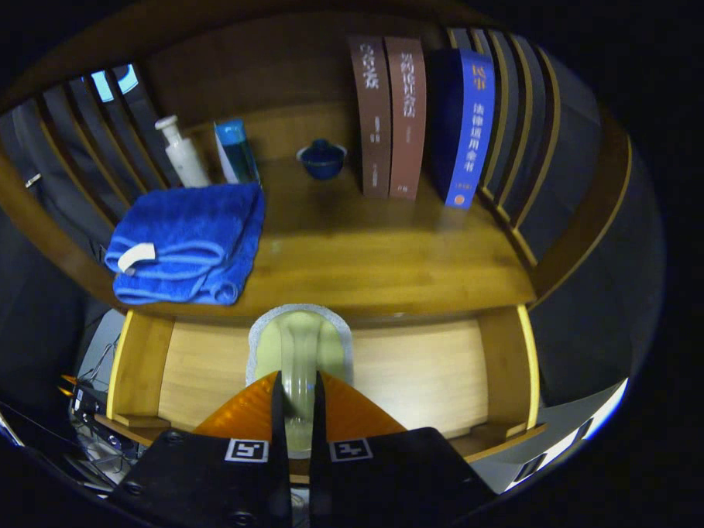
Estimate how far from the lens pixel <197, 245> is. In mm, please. That's 217 millimetres.
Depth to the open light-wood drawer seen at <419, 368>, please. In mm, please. Close to 303 millimetres.
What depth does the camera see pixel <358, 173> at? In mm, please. 385 millimetres or so.
